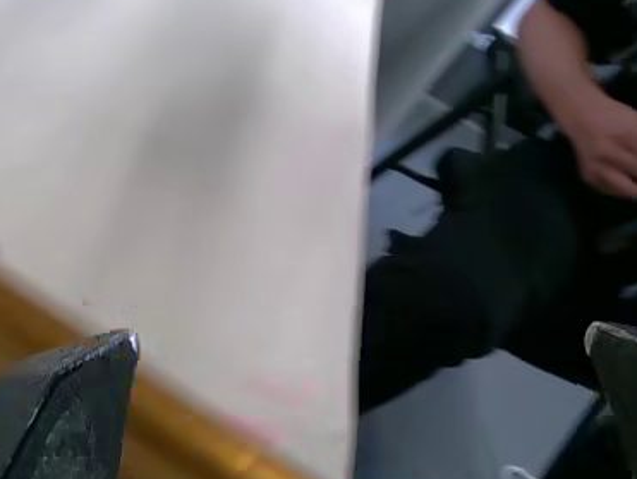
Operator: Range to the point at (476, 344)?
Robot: 82.3 centimetres
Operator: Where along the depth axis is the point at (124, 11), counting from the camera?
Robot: 31.2 centimetres
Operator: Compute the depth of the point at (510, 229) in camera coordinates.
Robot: 85.6 centimetres
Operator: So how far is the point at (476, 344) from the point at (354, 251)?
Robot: 56.9 centimetres
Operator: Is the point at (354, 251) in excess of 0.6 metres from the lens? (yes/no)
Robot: No
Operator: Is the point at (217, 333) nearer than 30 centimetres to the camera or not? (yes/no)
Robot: Yes
